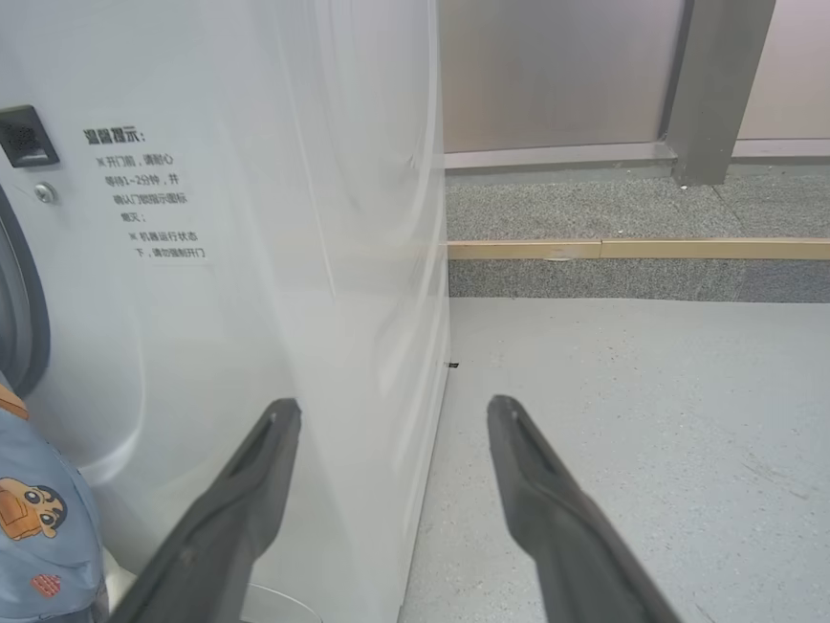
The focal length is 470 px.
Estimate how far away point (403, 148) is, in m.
0.368
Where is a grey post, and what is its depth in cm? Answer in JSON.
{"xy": [709, 86], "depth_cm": 84.1}
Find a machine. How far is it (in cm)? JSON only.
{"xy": [282, 240], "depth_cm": 18.9}
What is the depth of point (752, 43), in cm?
78.9
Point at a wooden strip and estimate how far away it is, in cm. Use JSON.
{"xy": [723, 252], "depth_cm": 78.1}
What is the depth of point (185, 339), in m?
0.211
